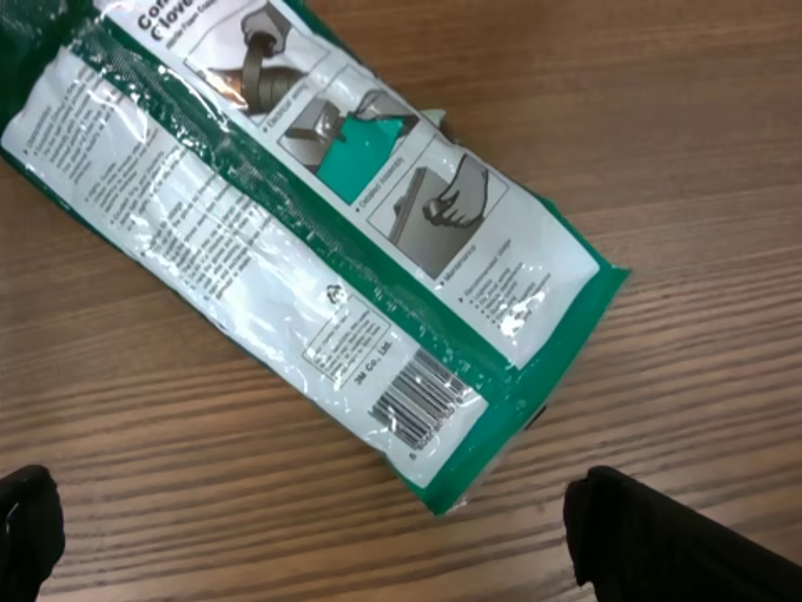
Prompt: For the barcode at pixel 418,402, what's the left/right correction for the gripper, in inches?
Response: 1.6 in to the right

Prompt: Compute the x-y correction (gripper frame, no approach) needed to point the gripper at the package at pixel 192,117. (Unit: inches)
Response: 2.0 in to the left, then 1.7 in up

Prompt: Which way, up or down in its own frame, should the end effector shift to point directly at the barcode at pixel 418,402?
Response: down

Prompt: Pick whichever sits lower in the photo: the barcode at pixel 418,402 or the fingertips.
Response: the fingertips

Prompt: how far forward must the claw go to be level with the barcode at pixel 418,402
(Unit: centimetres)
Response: 11.9 cm

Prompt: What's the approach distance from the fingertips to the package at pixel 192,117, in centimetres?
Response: 15.3 cm

